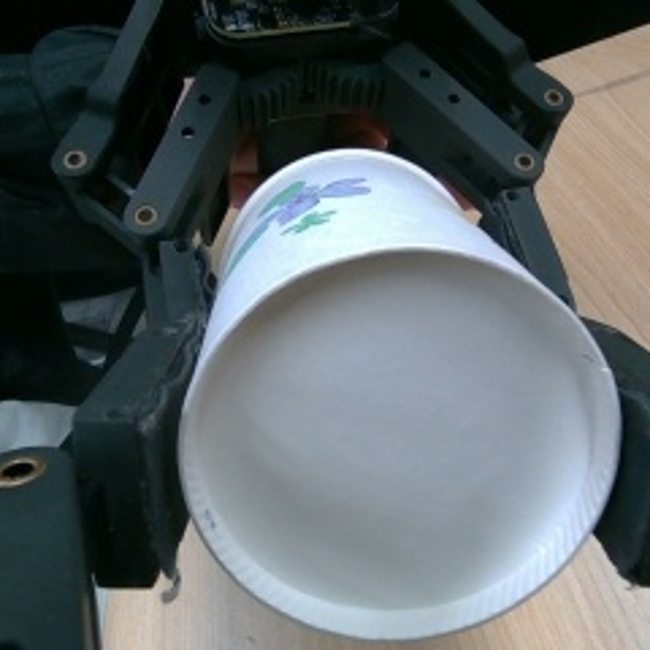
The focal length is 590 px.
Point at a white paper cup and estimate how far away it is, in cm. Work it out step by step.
Position in the image: (402, 423)
Opposite edges: (226, 567), (519, 266)
Apparent span = sqrt((519 - 226)^2 + (567 - 266)^2) = 420 px
Real span: about 5.2 cm
Distance from the camera = focal length * real span / apparent span = 590 * 5.2 / 420 = 7.3 cm
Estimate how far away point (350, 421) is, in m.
0.073
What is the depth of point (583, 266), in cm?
29.9
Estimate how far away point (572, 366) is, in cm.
7.2
